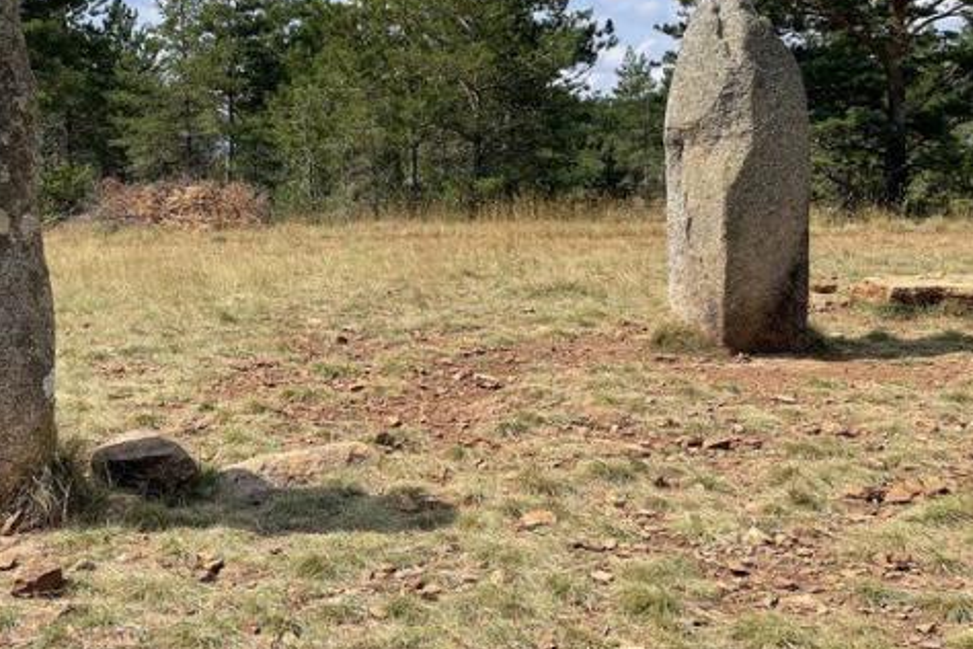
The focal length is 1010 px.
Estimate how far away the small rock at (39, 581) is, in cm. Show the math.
Endpoints: (10, 588), (68, 581)
Real size ~ 20.6 cm
Size in pixels = sqrt((68 - 10)**2 + (588 - 581)**2) = 58 px
Depth = focal length * real size / size in pixels = 1010 * 20.6 / 58 = 358.7 cm
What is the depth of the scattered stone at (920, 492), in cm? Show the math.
Endpoints: (879, 500), (950, 486)
Real size ~ 32.0 cm
Size in pixels = sqrt((950 - 879)**2 + (500 - 486)**2) = 72 px
Depth = focal length * real size / size in pixels = 1010 * 32.0 / 72 = 448.9 cm
